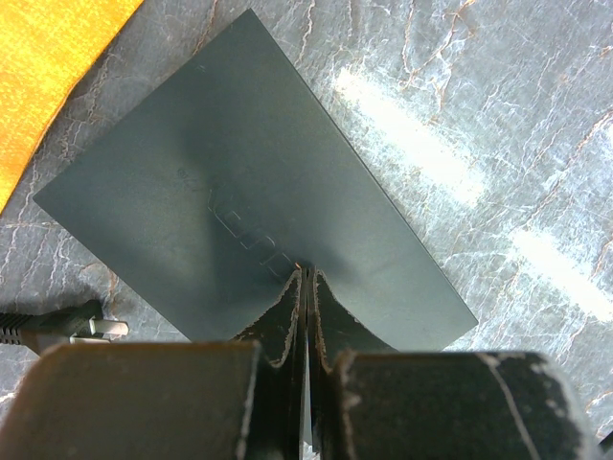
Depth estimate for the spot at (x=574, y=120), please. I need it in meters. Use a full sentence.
The camera is separated from the spot at (x=574, y=120) by 0.174 m.

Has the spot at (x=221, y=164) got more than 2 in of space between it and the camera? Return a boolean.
true

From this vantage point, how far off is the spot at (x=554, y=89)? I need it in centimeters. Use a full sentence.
The spot at (x=554, y=89) lies at roughly 16.8 cm from the camera.

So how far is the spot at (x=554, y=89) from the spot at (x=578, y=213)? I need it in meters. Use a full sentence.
The direct distance between the spot at (x=554, y=89) and the spot at (x=578, y=213) works out to 0.064 m.

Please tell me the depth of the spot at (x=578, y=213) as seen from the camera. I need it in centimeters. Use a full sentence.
The distance from the camera to the spot at (x=578, y=213) is 18.9 cm.

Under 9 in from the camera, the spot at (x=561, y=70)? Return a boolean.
true

